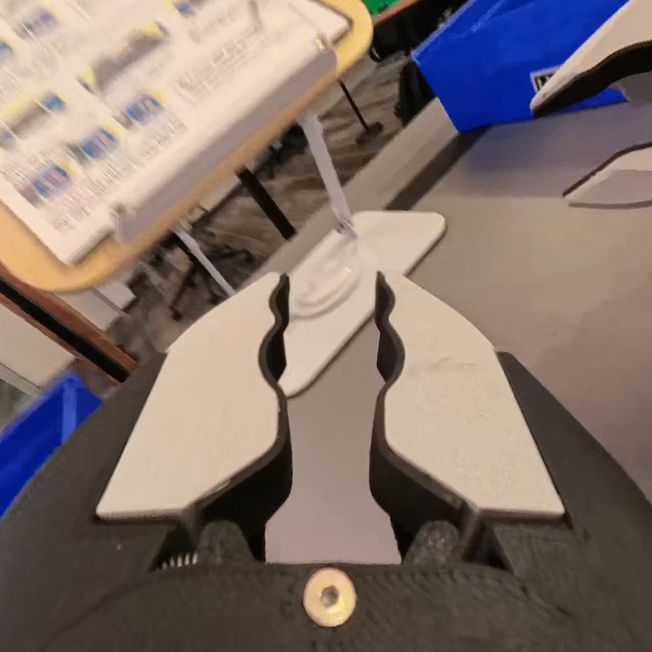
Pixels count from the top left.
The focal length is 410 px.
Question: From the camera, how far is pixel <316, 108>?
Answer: 4.830 meters

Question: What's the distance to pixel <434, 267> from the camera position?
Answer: 0.342 meters

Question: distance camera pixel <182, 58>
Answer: 0.318 meters

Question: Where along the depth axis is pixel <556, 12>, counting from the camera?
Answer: 0.313 meters

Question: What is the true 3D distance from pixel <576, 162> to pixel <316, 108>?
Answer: 5.150 meters

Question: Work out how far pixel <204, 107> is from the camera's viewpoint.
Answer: 0.302 meters

